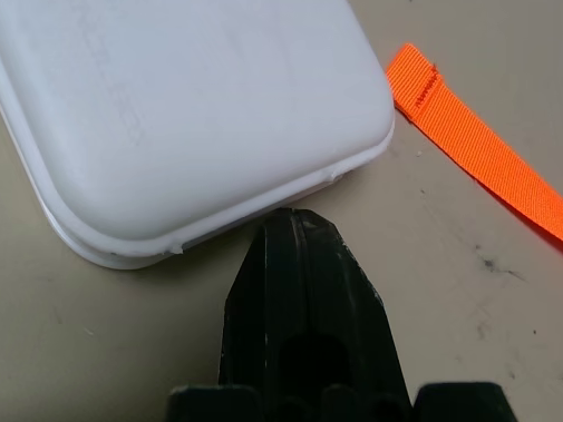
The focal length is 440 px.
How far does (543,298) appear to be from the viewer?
16.4 centimetres

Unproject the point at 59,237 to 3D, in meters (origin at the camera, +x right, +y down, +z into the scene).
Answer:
(-0.051, 0.006, 0.098)

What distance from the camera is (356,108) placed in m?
0.104

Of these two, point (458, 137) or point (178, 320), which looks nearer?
point (178, 320)

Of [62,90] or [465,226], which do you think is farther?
[465,226]

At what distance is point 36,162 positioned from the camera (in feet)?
0.277

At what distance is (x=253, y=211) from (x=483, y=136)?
116 millimetres

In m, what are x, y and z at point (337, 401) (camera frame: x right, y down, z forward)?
(0.008, 0.027, 0.062)

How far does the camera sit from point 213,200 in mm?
88

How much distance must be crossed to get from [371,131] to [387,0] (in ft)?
0.299

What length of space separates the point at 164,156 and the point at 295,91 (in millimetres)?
34

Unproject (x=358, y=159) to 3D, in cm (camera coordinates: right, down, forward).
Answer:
(1.8, -1.2, 10.7)

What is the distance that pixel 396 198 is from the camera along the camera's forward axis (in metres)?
0.147

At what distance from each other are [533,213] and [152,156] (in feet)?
0.493

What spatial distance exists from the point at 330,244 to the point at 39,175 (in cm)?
6.2

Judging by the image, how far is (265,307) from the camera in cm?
8.0

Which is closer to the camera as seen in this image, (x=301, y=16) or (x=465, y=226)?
(x=301, y=16)

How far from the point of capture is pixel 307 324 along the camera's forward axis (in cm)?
7.7

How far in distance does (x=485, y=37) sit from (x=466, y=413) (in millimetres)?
171

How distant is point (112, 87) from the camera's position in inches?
3.36

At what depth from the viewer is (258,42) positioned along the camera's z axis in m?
0.098
